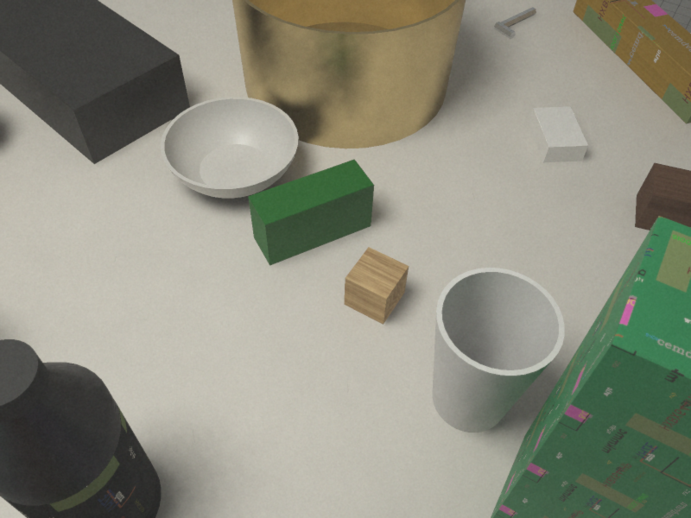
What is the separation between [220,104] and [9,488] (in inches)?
14.35

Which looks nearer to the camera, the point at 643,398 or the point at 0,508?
the point at 643,398

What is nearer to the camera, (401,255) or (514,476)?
(514,476)

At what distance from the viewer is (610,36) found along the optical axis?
663mm

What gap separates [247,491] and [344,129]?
304 millimetres

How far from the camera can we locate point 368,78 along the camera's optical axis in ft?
1.665

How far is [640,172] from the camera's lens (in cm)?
55.7

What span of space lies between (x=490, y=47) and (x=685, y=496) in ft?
1.705

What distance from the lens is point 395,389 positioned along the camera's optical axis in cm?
42.5

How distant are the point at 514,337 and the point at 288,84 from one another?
0.277 metres

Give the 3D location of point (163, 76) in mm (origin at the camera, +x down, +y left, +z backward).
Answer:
(-155, 155, -549)

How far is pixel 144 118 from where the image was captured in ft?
1.836

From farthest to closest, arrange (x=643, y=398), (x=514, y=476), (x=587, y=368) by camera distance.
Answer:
(x=514, y=476)
(x=587, y=368)
(x=643, y=398)

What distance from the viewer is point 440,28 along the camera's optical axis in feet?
1.653

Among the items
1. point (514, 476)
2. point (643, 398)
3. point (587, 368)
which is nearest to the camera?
point (643, 398)

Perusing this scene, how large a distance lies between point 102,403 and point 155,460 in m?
0.117

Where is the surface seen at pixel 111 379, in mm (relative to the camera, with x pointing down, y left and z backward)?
(79, 154, -425)

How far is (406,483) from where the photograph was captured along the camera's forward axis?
0.388 m

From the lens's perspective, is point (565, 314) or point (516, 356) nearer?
point (516, 356)

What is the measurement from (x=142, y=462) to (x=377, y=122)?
0.332 metres

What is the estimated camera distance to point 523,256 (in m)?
0.497

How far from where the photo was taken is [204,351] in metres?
0.440

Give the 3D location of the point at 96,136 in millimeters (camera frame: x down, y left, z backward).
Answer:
(-101, 205, -532)
